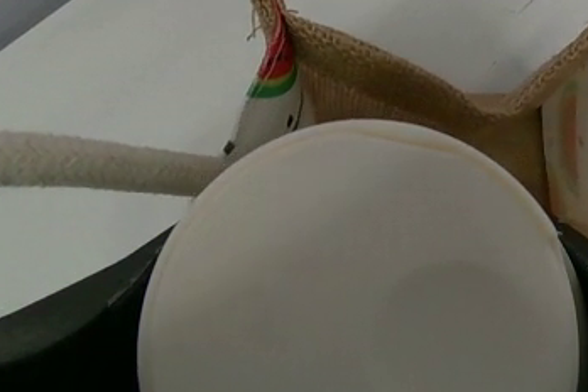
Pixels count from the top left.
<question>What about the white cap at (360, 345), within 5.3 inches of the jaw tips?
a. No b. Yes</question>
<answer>b</answer>
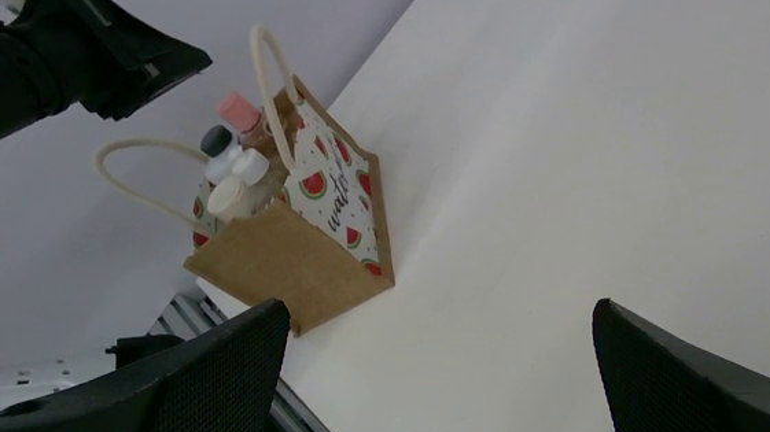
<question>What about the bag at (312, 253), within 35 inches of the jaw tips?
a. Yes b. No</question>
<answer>a</answer>
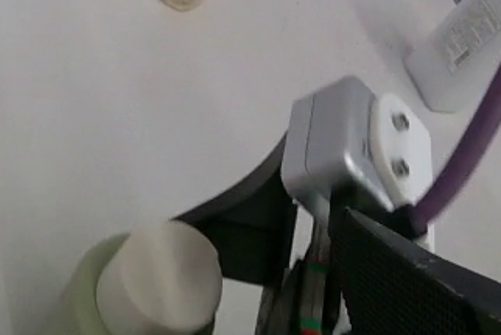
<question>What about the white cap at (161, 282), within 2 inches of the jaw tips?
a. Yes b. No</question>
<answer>b</answer>
